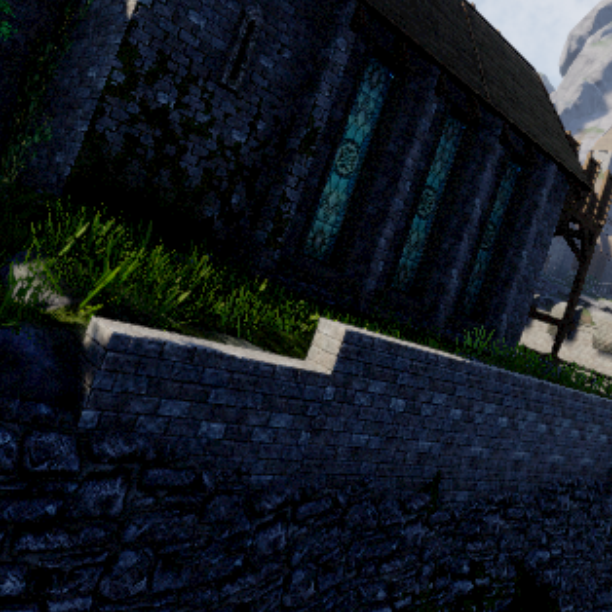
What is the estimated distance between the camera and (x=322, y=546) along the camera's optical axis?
850cm

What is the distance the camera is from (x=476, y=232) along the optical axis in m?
16.7

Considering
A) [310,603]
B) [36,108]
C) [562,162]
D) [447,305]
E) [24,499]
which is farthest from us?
[562,162]

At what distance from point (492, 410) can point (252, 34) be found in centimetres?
787

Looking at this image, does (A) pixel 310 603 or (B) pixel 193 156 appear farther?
(B) pixel 193 156

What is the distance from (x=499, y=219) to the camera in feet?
57.8

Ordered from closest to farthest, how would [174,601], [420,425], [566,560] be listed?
[174,601] → [420,425] → [566,560]

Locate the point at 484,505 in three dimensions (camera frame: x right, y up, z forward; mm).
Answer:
(3085, -3342, 11201)

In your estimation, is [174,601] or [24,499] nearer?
[24,499]

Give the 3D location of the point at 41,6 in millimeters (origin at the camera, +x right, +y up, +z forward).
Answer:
(-5030, 5736, 11359)

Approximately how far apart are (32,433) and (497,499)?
8.48 meters

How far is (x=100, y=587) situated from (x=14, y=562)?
94cm

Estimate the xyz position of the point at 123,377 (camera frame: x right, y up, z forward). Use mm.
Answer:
(-1728, -633, 6140)

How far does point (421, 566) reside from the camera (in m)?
10.1

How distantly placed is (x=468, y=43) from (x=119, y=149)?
10113 millimetres

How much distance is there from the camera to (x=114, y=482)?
20.5 ft

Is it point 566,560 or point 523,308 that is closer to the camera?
point 566,560

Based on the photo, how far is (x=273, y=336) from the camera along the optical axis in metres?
8.85

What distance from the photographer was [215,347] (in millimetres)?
6969

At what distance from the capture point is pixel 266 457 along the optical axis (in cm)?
763

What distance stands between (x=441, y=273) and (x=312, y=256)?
14.1 ft

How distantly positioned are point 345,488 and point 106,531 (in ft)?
11.4

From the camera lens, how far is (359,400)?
846 cm
